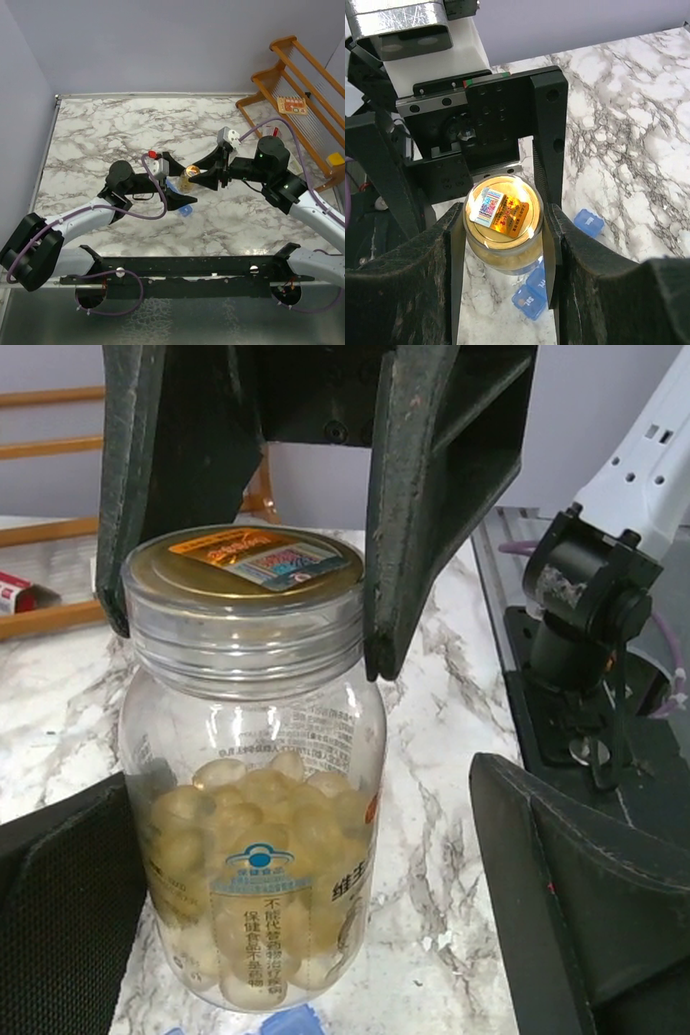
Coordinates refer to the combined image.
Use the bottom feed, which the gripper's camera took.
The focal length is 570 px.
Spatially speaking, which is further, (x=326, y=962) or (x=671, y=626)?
(x=671, y=626)

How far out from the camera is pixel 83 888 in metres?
0.099

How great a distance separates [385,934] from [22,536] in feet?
1.865

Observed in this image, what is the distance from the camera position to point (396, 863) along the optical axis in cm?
37.2

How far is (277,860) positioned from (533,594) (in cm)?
38.3

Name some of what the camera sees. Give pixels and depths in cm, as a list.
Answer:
- pill jar (255, 820): 9.1 cm

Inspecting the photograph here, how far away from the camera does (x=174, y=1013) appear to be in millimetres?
303

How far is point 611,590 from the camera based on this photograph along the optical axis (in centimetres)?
38.4

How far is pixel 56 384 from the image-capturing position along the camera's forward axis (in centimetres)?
61.5

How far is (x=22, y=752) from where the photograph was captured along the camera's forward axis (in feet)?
1.408

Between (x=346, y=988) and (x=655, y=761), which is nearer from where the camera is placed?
(x=346, y=988)

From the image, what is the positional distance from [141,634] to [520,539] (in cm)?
66.5

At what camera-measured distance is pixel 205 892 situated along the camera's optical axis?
0.328 ft

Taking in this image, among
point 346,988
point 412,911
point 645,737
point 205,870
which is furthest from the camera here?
point 645,737

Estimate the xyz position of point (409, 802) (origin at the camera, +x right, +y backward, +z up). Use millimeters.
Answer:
(47, -407, -82)

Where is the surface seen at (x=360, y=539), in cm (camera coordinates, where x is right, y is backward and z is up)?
(1.8, -67.2, 17.8)

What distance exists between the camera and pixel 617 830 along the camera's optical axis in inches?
3.62

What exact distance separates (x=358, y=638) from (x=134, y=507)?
4.6cm
